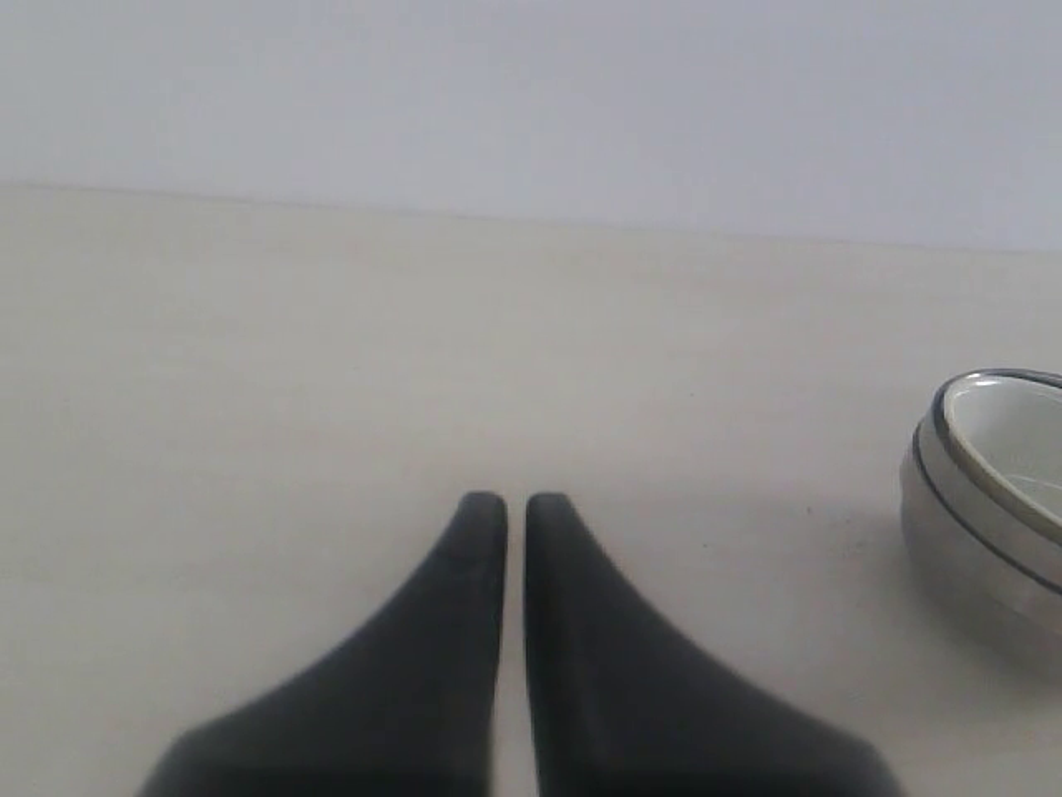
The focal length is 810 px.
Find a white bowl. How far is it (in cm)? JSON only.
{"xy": [1019, 449], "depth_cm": 36.4}
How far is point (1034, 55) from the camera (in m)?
0.614
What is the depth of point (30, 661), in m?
0.309
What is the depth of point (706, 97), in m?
0.637
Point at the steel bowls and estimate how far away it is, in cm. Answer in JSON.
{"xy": [979, 548], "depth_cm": 30.5}
